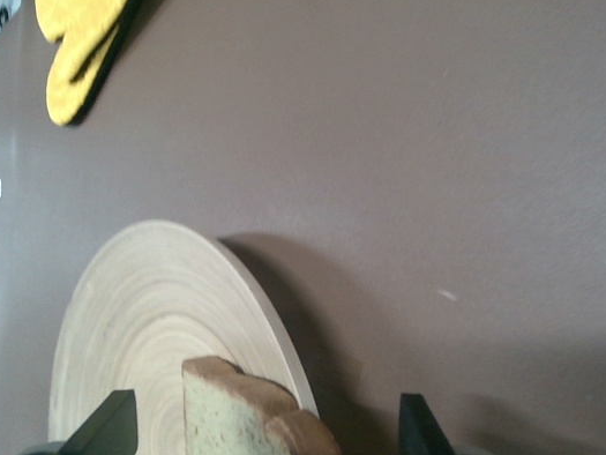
Comparing the spot at (58,284) with the spot at (269,444), the nearer to the camera is the spot at (269,444).
Comparing the spot at (90,111) and the spot at (112,332), the more distant object is the spot at (90,111).
The segment joining the spot at (58,284) and the spot at (558,379) has a length of 49 cm.
The camera sees the spot at (558,379) at a depth of 16 cm.
In this image, the depth of the spot at (276,357) is roughly 19 cm.
The distance from the camera to the spot at (353,282) is 22 cm.
